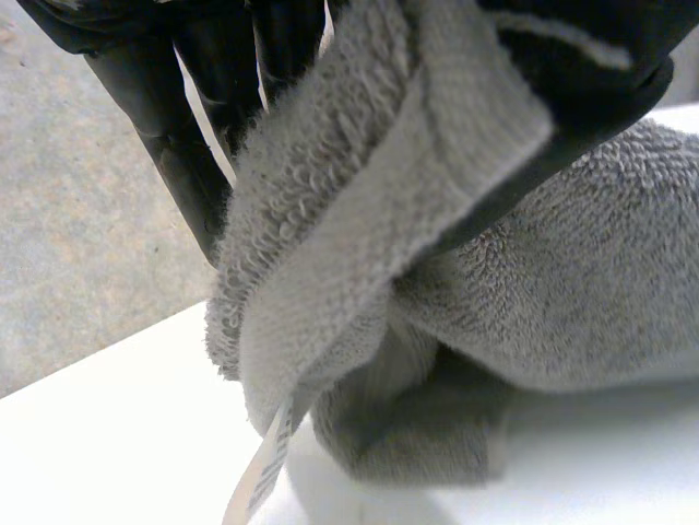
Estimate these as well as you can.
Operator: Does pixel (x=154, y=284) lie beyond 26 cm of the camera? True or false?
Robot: true
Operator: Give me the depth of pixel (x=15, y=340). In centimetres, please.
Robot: Approximately 57.4 cm.
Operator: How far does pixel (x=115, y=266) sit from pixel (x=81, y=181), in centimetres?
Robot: roughly 12.3 cm
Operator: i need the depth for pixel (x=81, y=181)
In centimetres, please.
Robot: I'd say 57.3 cm.
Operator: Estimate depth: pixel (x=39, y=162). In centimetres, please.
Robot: It's 55.2 cm away.
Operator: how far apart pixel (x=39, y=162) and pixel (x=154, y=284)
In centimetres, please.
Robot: Looks like 21.4 cm.
